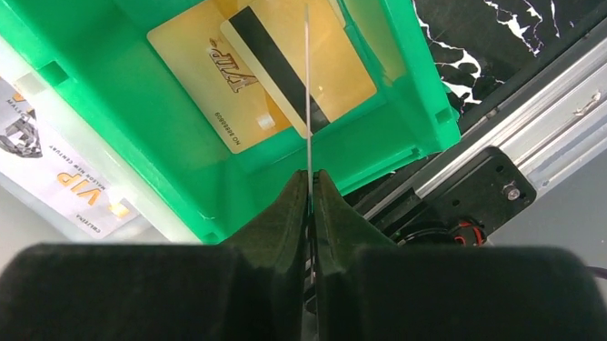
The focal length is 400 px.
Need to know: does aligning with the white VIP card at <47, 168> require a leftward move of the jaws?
yes
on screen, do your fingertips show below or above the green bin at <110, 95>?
In the picture, the fingertips are below the green bin at <110, 95>.
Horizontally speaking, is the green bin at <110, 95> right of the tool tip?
no
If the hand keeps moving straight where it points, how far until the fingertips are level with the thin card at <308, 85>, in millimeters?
Roughly 77 mm.
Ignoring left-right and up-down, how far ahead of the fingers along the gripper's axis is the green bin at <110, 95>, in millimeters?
Approximately 19 mm.
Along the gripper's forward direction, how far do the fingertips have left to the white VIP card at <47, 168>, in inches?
Around 1.8 in to go.
